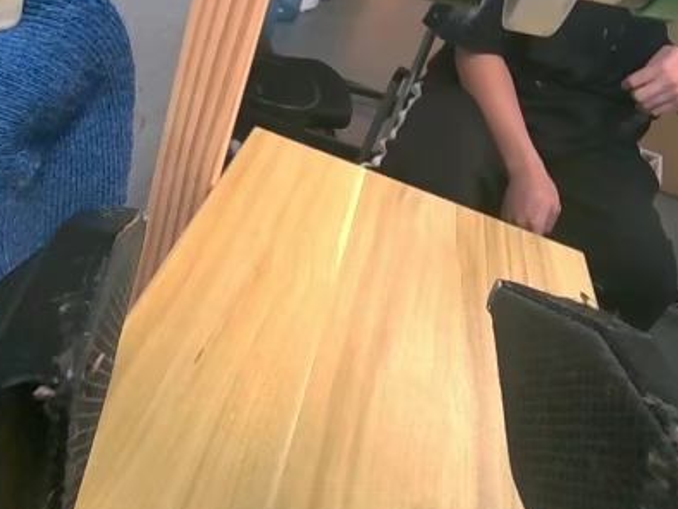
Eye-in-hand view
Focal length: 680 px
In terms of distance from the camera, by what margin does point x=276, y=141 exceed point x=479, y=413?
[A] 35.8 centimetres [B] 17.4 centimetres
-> [B]
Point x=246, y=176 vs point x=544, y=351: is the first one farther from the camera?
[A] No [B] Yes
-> [B]
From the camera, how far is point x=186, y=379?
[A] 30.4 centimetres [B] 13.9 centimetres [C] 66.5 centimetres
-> [A]
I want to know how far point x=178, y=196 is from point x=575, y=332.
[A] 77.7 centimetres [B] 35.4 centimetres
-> [B]
